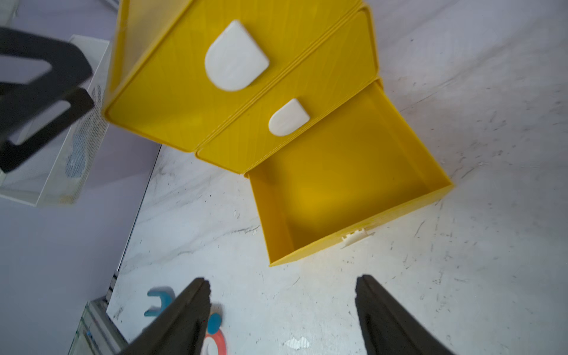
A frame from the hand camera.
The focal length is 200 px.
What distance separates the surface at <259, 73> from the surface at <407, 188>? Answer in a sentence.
The real-world distance between the surface at <259, 73> and the surface at <407, 188> is approximately 19.4 centimeters.

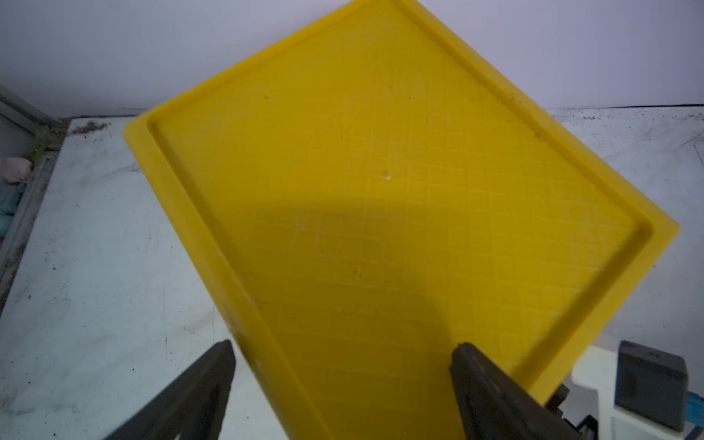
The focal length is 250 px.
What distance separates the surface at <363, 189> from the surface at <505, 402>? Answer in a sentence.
The real-world distance between the surface at <363, 189> and the surface at <505, 402> is approximately 8.7 centimeters.

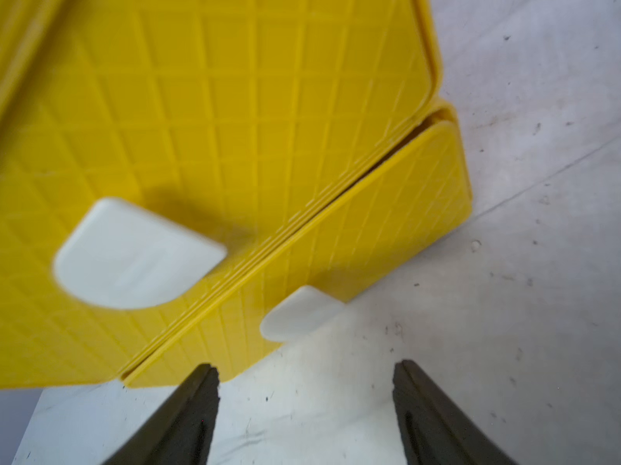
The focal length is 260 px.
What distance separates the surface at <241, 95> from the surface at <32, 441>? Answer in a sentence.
The real-world distance between the surface at <241, 95> and the surface at <32, 441> is approximately 55.3 centimeters.

